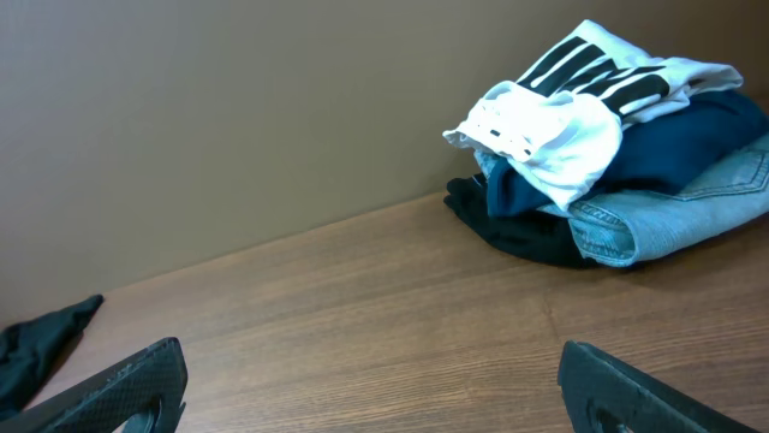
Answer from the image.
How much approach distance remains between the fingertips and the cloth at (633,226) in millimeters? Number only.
201

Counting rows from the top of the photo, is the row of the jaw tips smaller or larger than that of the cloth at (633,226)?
larger

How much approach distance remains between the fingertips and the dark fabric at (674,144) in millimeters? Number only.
250

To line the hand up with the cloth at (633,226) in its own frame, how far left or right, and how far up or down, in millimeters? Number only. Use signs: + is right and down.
196, 62

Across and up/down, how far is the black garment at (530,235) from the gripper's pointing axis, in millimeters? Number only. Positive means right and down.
143, 102

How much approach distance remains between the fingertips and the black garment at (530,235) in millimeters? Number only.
264

